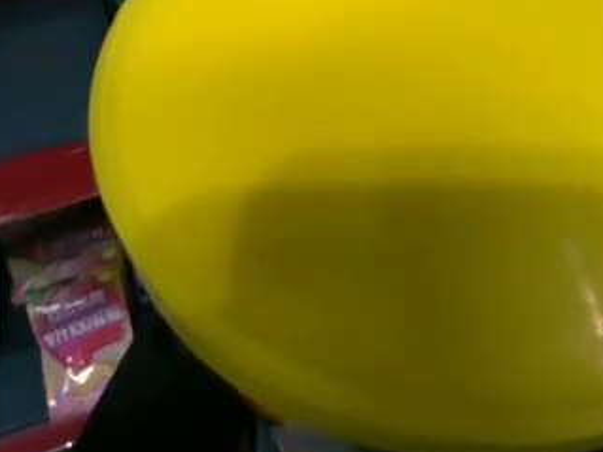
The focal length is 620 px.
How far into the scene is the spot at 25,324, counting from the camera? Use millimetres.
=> 789 mm
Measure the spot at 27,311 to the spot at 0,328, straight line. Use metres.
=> 0.057 m
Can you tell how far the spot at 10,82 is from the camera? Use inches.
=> 17.5 in
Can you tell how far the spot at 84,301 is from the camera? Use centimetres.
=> 76.4 cm
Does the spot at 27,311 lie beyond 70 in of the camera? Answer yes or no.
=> no
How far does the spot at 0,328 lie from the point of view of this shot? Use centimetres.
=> 78.7 cm
